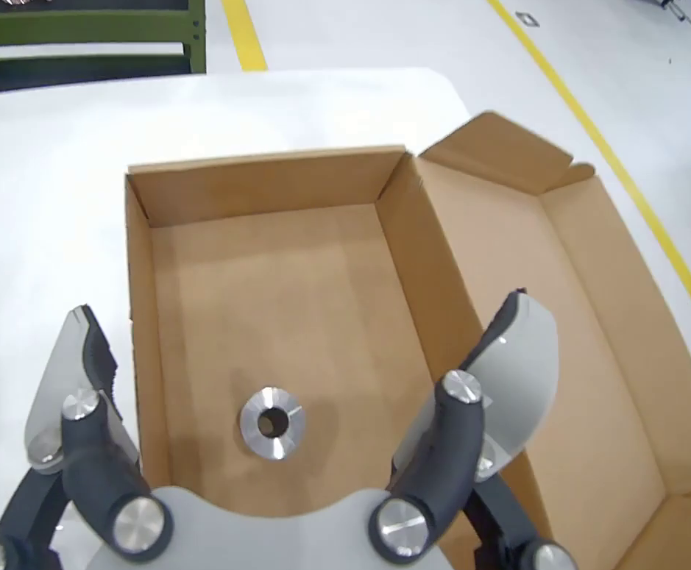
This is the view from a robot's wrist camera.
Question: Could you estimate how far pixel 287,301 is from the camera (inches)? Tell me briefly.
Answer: About 10.8 inches from the camera.

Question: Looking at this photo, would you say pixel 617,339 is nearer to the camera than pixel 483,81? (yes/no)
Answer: yes

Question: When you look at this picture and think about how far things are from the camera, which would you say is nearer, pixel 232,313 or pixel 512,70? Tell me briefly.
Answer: That's pixel 232,313.

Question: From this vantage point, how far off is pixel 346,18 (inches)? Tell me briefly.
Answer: It's roughly 57.7 inches from the lens.

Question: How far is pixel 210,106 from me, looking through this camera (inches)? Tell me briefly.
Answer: Its depth is about 12.9 inches.

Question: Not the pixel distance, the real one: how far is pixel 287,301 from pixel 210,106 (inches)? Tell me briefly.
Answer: Best guess: 8.5 inches.

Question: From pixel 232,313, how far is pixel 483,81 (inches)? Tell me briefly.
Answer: ~65.1 inches

